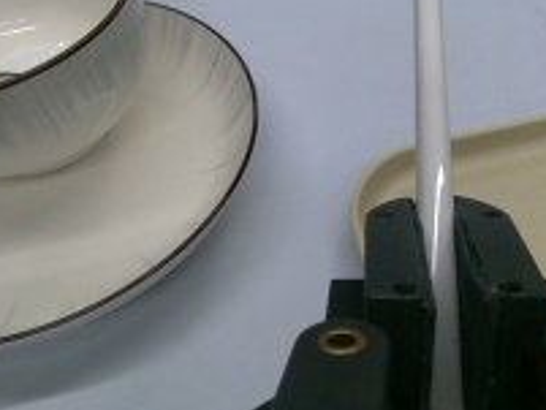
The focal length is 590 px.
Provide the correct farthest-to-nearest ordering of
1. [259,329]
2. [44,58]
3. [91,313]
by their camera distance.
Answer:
1. [44,58]
2. [259,329]
3. [91,313]

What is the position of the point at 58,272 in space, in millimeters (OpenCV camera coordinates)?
(-78, 25, 234)

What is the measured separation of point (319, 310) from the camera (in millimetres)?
213

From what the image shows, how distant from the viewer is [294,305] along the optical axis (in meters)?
0.217

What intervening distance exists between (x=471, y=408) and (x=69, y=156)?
0.195 m

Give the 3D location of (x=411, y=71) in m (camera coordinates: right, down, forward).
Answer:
(0.069, -0.066, 0.286)

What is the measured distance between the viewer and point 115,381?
0.689 feet

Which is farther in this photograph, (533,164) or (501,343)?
(533,164)

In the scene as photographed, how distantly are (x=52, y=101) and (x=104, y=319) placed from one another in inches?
3.07

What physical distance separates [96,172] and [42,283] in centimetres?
5.3

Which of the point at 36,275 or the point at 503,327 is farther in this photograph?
the point at 36,275

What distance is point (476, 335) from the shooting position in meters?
0.078

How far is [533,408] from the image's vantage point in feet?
0.241

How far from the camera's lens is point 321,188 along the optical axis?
0.248 metres

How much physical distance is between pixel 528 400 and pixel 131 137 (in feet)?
0.737

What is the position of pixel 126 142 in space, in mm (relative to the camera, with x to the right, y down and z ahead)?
(-62, -27, 269)

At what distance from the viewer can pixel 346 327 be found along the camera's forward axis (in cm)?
7.3

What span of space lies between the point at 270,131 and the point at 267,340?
103 mm

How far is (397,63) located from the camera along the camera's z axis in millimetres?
291

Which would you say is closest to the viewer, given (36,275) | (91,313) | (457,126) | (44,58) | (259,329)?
(91,313)

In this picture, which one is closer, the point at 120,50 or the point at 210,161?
the point at 120,50

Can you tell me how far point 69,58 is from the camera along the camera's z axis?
0.203m

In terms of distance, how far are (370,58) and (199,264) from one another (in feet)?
0.453
